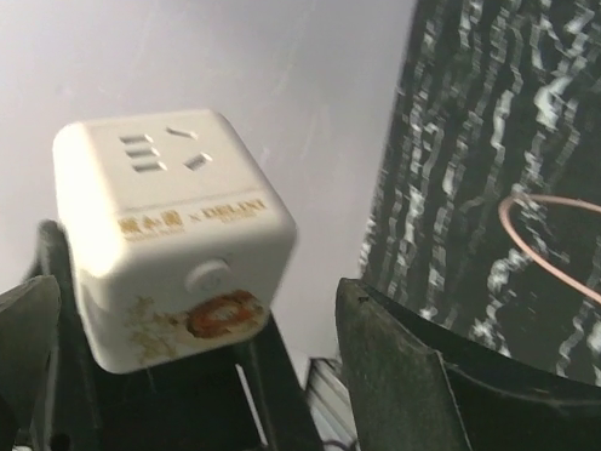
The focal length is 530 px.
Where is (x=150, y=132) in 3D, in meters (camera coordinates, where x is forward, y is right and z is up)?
(0.150, -0.044, 0.027)

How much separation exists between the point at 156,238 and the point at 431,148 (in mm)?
530

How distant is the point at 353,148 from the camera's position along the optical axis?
767mm

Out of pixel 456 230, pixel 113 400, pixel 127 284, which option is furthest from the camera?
pixel 456 230

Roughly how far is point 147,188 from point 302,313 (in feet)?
2.18

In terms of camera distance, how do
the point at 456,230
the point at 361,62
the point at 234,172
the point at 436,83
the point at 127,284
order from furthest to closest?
the point at 361,62
the point at 436,83
the point at 456,230
the point at 234,172
the point at 127,284

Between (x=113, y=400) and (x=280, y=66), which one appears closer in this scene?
(x=113, y=400)

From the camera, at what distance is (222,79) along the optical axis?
687mm

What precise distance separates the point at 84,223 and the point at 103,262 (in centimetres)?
1.6

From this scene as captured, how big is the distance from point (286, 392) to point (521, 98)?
39.4cm

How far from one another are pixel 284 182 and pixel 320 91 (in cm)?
13.4

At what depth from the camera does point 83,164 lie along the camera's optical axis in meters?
0.14

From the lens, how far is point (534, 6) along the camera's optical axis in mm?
503

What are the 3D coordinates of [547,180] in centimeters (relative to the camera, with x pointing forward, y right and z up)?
(45.9, 19.6, 3.7)

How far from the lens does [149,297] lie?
0.427 feet

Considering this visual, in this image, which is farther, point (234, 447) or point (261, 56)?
point (261, 56)

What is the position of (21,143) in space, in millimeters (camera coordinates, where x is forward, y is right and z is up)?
(610, -348, 103)

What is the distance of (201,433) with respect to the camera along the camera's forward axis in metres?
0.22

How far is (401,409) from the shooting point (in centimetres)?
9.8

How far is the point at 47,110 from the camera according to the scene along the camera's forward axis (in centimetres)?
61.5

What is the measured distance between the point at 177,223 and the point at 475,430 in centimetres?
8.1

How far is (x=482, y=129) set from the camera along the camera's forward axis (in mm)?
540
